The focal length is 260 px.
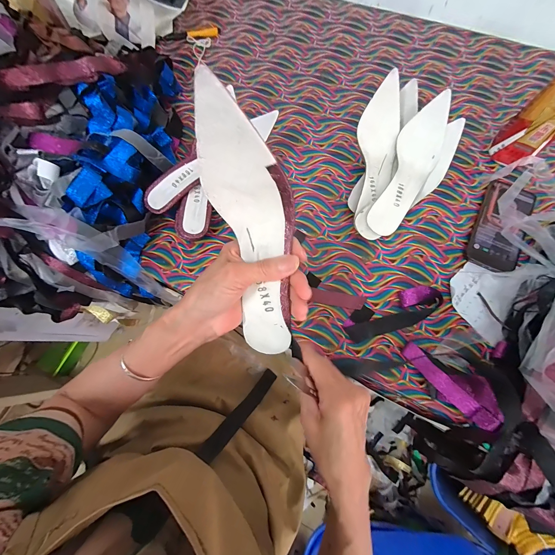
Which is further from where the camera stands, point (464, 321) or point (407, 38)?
point (407, 38)

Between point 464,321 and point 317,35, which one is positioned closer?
point 464,321

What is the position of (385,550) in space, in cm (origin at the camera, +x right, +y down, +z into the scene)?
(29.8, 75.7, 71.2)

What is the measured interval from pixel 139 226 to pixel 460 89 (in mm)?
679

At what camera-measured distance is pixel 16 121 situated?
1.197ft

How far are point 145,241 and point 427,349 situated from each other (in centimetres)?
49.6

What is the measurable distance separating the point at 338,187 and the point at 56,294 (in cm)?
52.6

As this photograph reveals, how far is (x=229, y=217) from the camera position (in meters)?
0.252

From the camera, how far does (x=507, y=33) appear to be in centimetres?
55.6

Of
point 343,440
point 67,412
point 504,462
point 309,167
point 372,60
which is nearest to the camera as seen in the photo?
point 343,440

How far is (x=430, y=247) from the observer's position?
434mm

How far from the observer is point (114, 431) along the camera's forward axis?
1.376ft

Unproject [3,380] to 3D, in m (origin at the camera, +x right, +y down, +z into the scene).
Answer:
(-0.945, 0.353, 0.886)

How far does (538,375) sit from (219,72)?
0.761 metres

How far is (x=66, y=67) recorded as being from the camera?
1.383 ft

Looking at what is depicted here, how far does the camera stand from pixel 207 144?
8.21 inches

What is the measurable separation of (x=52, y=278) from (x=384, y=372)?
1.767ft

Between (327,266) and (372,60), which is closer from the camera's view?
(327,266)

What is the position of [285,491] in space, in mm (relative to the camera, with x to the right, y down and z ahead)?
(13, 355, 427)

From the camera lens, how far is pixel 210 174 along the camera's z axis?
0.227 m

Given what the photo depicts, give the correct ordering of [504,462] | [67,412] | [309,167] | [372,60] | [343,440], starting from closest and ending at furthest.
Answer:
1. [343,440]
2. [67,412]
3. [504,462]
4. [309,167]
5. [372,60]

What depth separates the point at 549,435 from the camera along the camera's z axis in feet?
1.004

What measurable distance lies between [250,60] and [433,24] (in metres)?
0.420
